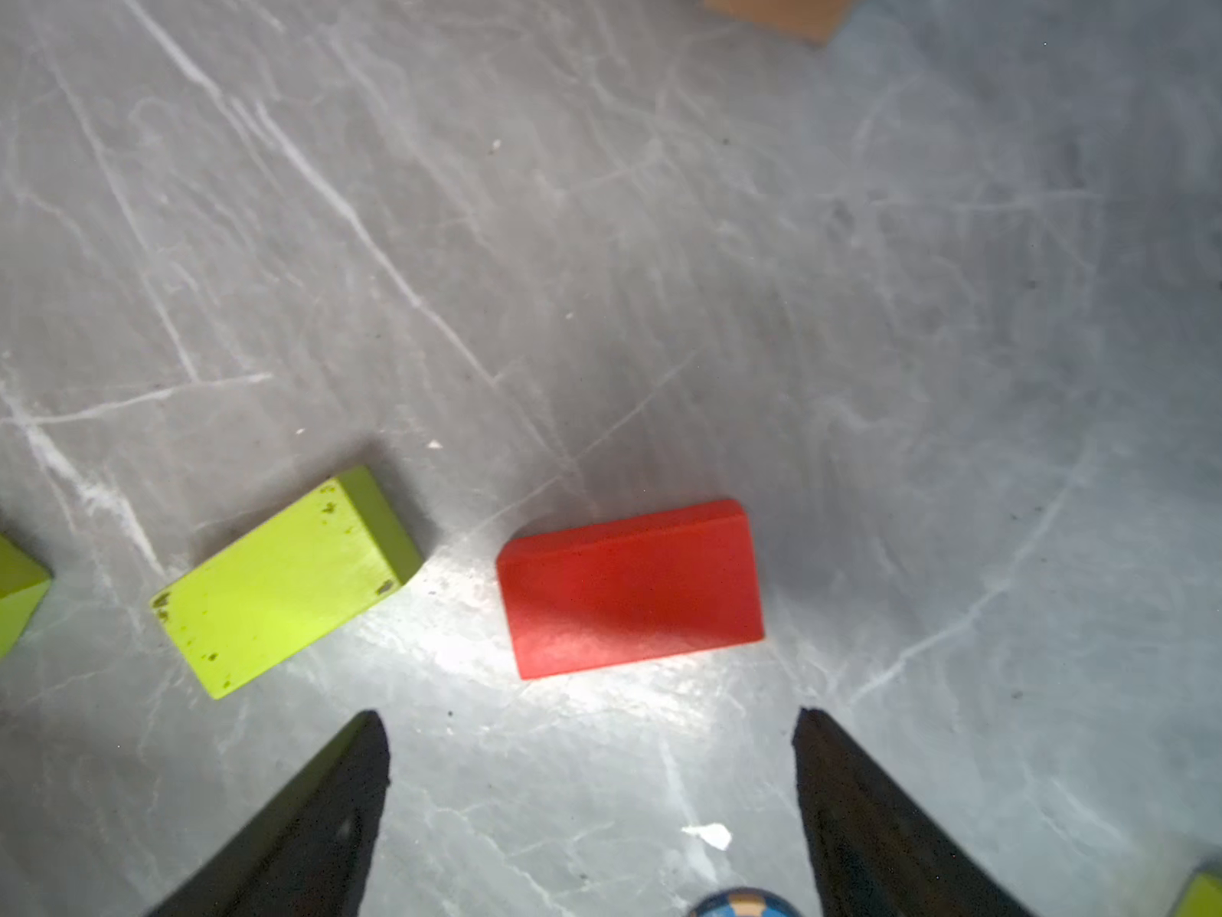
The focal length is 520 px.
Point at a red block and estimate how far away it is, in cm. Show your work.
Pixel: (634, 589)
Endpoints: (505, 610), (754, 568)
Span in the image = √((754 - 505)² + (610 - 568)²) = 253 px
Real span ≈ 5.9 cm
Distance from the camera = focal length · real span / span in the image = 520 · 5.9 / 253 = 12.1 cm
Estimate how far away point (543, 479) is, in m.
0.13
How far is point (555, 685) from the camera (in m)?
0.14
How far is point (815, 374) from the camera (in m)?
0.13
